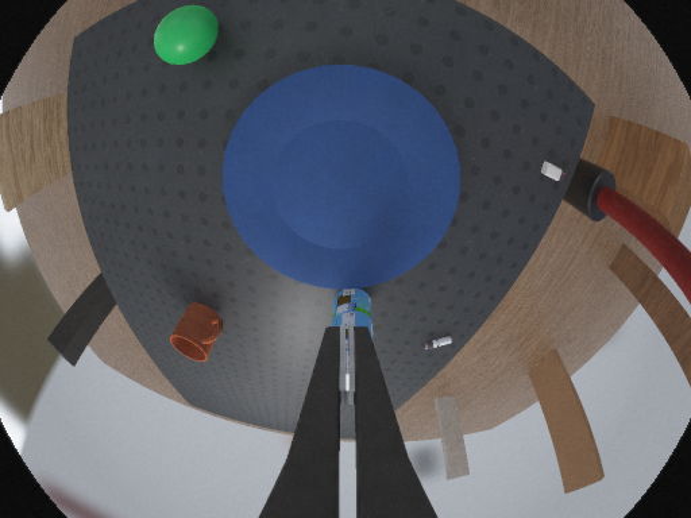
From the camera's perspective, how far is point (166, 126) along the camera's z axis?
19.7 cm

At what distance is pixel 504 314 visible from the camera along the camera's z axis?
4.373ft

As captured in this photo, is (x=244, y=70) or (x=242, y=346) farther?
(x=242, y=346)

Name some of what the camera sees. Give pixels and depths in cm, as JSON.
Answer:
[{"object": "ball", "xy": [195, 43], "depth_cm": 11.6}, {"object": "mug", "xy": [197, 332], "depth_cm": 32.6}, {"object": "plug", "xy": [552, 171], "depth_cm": 20.5}, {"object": "battery", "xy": [437, 341], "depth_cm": 39.3}, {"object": "plate", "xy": [340, 177], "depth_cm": 23.9}]

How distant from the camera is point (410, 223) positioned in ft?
0.860

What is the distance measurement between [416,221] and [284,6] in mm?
282

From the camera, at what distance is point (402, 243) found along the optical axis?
275 mm

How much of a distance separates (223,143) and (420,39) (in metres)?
0.235

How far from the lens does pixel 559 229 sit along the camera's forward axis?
947mm

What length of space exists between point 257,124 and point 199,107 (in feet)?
0.277

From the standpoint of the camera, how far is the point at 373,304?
34.9 centimetres

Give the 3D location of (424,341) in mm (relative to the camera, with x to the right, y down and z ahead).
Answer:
(147, 155, 407)

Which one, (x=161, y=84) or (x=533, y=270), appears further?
(x=533, y=270)

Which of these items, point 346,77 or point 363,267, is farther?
point 363,267

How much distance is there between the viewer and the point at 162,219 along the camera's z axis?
0.888 ft

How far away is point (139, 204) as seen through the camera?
25.5 cm

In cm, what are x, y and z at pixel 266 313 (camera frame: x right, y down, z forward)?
(-13.1, 9.1, 37.0)

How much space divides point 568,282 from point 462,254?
1716mm
